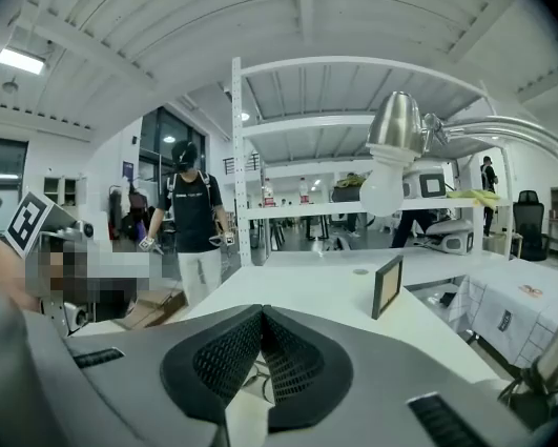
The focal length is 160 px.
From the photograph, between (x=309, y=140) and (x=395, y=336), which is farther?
(x=309, y=140)

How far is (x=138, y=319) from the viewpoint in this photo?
108.4 centimetres

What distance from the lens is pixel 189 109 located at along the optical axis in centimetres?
411.4

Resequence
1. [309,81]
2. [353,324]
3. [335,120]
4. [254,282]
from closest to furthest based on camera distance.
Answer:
1. [353,324]
2. [254,282]
3. [335,120]
4. [309,81]

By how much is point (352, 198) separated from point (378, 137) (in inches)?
36.56

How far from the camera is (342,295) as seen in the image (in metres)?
0.421

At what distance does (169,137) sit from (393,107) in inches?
234.99

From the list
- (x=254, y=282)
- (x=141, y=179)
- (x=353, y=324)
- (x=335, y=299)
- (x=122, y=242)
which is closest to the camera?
(x=353, y=324)

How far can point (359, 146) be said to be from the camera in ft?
3.303

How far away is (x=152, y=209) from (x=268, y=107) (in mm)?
3483

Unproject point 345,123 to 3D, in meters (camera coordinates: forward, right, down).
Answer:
(0.646, 0.314, -0.462)

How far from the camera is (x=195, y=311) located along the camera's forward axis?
35.1 centimetres

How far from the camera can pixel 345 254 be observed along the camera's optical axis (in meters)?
1.171

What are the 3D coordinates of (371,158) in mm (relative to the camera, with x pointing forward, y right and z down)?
(1176, 772, -536)

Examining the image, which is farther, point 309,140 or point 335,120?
point 309,140

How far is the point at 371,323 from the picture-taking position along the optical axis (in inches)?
11.23

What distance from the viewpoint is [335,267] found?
64.1cm

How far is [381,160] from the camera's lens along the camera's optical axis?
0.440ft

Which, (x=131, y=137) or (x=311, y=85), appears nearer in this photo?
(x=311, y=85)

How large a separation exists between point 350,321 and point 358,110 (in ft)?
5.111

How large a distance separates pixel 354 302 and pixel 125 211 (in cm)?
352.0

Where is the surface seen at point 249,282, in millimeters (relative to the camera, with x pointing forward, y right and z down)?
(550, -105, 216)

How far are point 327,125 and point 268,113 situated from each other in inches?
29.21
